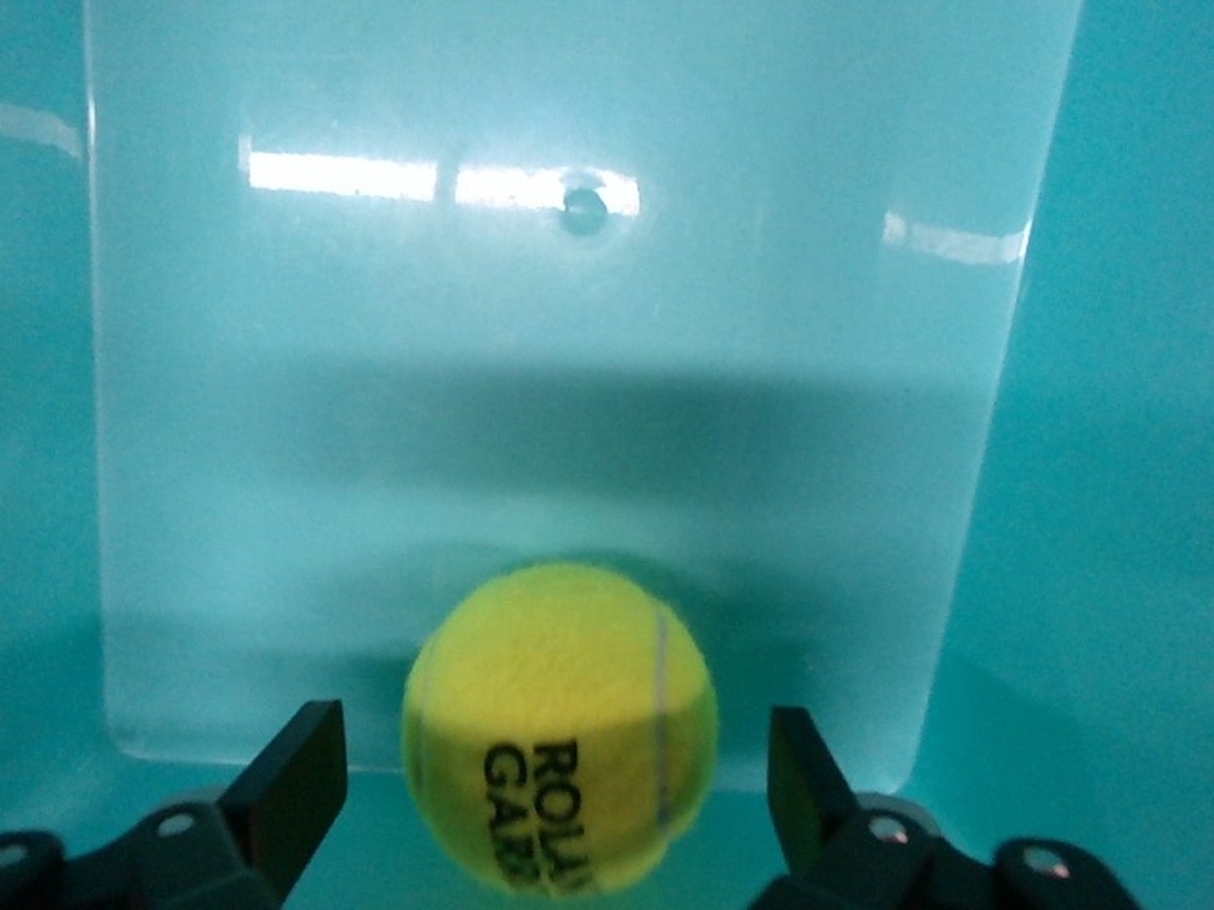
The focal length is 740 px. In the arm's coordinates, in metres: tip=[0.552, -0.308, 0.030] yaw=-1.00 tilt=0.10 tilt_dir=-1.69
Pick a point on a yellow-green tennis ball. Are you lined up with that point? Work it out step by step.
Yellow-green tennis ball: at (562, 700)
Going straight down, the gripper lands at: (563, 725)
Error right in the image ~ 0.001 m
Error up in the image ~ 0.017 m
Image right, in the arm's axes = (cos(yaw), sin(yaw)) = (cos(-1.00), sin(-1.00)) = (0.540, -0.841)
Image up, in the arm's axes = (-sin(yaw), cos(yaw)) = (0.841, 0.540)
Move = error right * image right + error up * image up = 0.001 * (0.540, -0.841) + 0.017 * (0.841, 0.540) = (0.015, 0.008) m
Target = tip + move = (0.552, -0.308) + (0.015, 0.008) = (0.567, -0.300) m
Distance to move = sqrt(0.015**2 + 0.008**2) = 0.017 m
Lined up (within 0.02 m)? 0.017 < 0.02, so yes
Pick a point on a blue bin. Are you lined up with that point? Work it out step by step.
Blue bin: at (786, 311)
Going straight down, the gripper lands at: (563, 725)
Error right in the image ~ 0.057 m
Error up in the image ~ 0.091 m
Image right, in the arm's axes = (cos(yaw), sin(yaw)) = (cos(-1.00), sin(-1.00)) = (0.540, -0.841)
Image up, in the arm's axes = (-sin(yaw), cos(yaw)) = (0.841, 0.540)
Move = error right * image right + error up * image up = 0.057 * (0.540, -0.841) + 0.091 * (0.841, 0.540) = (0.107, 0.001) m
Target = tip + move = (0.552, -0.308) + (0.107, 0.001) = (0.659, -0.307) m
Distance to move = sqrt(0.107**2 + 0.001**2) = 0.107 m
Lined up (within 0.02 m)? 0.107 >= 0.02, so no
